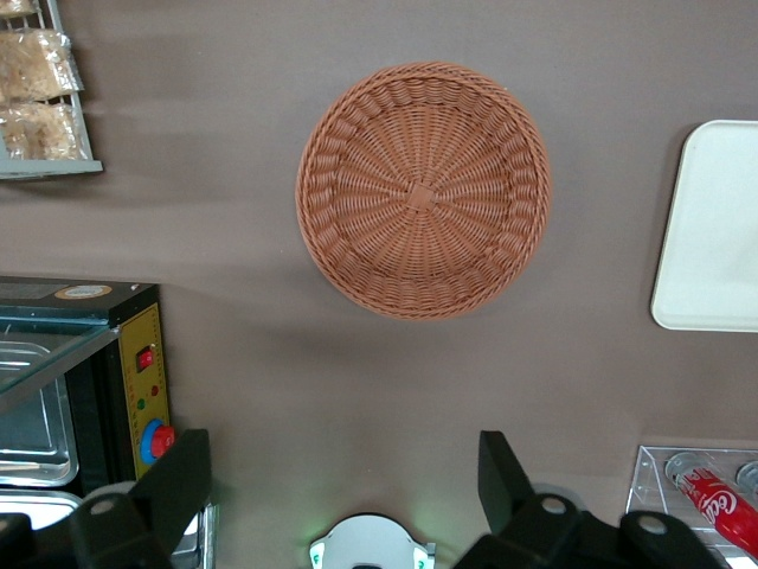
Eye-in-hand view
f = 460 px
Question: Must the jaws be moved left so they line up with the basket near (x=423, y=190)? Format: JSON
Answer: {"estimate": false}

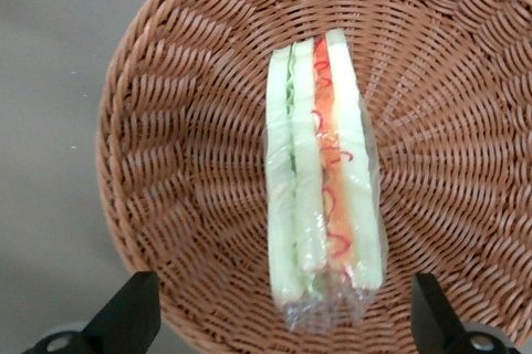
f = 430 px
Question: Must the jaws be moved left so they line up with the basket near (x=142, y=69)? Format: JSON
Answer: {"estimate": true}

